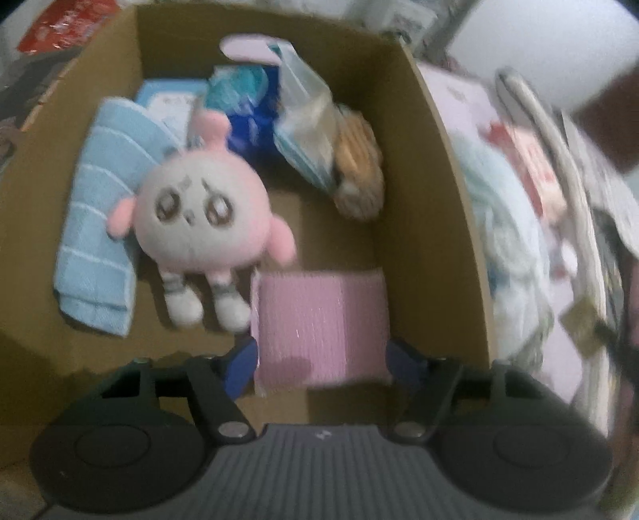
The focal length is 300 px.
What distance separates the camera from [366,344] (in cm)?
21.8

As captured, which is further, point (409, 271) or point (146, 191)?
point (409, 271)

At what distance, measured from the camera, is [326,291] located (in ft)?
0.712

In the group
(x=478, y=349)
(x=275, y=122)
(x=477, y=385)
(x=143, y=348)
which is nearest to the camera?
(x=477, y=385)

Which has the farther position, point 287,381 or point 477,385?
point 287,381

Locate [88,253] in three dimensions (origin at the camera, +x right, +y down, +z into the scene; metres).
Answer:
(-0.151, -0.014, 0.150)

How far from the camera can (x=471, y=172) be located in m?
0.224

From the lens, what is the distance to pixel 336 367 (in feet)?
0.677

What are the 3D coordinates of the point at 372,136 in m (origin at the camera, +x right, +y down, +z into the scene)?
(0.048, -0.130, 0.257)

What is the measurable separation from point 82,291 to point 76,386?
0.237ft

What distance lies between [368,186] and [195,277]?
15.6 centimetres

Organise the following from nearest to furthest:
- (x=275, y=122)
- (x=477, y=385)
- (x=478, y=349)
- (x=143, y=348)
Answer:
(x=477, y=385)
(x=478, y=349)
(x=143, y=348)
(x=275, y=122)

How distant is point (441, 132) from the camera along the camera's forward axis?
0.192 meters

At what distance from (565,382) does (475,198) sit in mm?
368

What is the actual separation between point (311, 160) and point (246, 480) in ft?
0.749

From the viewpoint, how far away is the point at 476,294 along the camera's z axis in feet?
0.527

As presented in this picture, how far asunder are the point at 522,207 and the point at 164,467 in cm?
30.0

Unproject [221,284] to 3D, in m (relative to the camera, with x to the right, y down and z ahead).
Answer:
(-0.070, 0.007, 0.201)

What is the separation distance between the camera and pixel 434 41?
1.233 metres

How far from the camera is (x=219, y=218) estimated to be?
0.170 meters

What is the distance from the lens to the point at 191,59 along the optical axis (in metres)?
0.232

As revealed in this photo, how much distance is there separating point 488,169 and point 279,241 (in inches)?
7.44

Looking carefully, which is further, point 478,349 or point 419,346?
point 419,346
